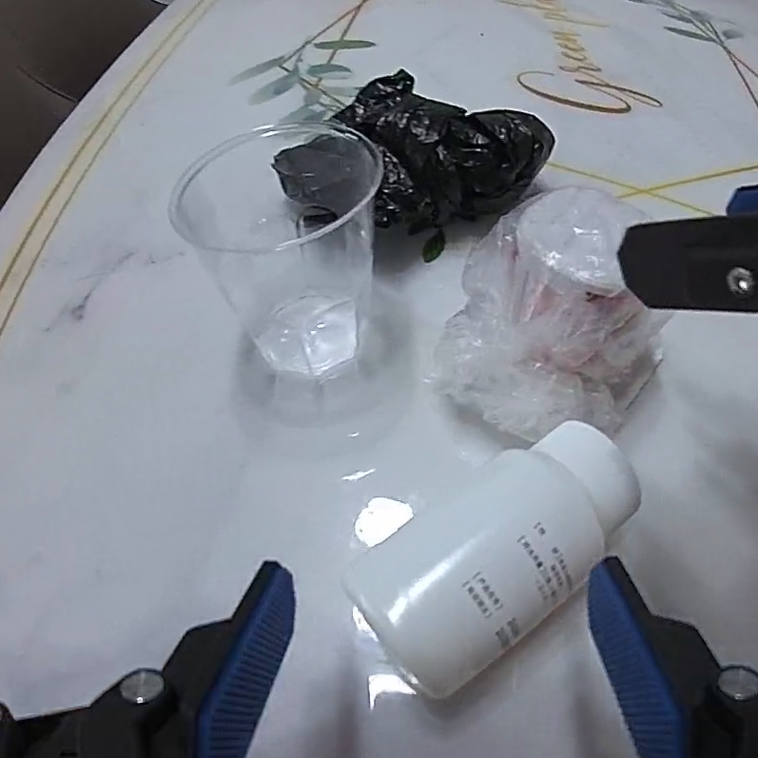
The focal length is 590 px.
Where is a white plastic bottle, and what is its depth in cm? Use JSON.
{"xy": [460, 582], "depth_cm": 13.8}
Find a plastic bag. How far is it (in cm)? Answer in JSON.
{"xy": [449, 162], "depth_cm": 22.6}
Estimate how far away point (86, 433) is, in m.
0.21
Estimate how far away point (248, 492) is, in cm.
19.7
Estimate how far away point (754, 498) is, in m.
0.20
